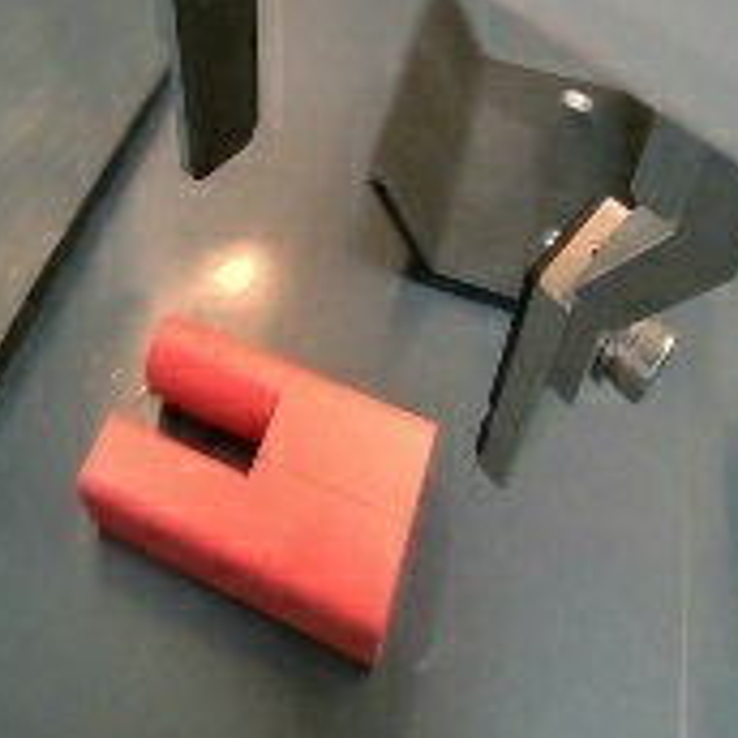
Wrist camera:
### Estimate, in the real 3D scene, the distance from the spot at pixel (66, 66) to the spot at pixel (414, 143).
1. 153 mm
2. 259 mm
1. 153 mm

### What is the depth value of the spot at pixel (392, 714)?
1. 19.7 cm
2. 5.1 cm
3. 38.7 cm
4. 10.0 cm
1. 19.7 cm

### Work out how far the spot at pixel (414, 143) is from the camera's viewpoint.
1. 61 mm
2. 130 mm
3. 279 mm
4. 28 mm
3. 279 mm

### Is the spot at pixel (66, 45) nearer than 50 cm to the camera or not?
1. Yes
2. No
1. Yes

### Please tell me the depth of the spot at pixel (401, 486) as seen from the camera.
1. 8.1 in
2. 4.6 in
1. 8.1 in

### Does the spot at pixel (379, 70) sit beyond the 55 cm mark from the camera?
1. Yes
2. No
2. No

